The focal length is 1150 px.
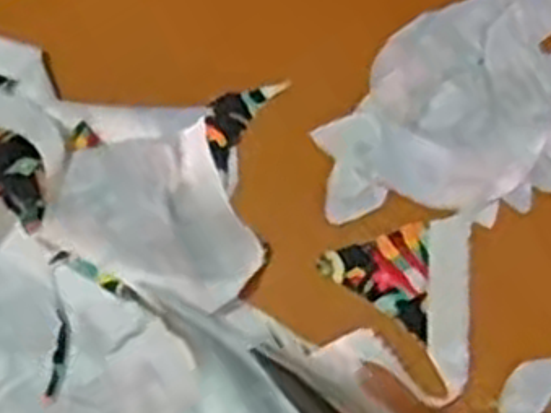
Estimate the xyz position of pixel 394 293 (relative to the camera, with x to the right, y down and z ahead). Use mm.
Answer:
(59, 43, 565)

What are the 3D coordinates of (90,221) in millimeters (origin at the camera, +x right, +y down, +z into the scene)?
(-86, 7, 543)

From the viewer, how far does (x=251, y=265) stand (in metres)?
0.557

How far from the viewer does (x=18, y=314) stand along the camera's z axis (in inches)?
22.13

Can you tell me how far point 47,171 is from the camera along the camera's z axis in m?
0.560

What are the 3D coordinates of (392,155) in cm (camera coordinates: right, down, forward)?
(6.0, -2.6, 58.6)

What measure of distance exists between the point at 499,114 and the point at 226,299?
0.173 meters

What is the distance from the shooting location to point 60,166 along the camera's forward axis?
22.18 inches

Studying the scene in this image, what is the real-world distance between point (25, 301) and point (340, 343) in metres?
0.154

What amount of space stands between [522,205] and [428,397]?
113mm

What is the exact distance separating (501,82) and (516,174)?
0.053m

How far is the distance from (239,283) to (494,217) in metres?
0.134

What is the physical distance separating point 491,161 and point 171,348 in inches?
7.35

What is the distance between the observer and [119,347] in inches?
21.83

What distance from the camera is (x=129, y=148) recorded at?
0.574 meters

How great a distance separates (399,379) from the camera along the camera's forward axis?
540 mm

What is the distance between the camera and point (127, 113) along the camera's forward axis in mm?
579

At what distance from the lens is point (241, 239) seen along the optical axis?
0.566 metres
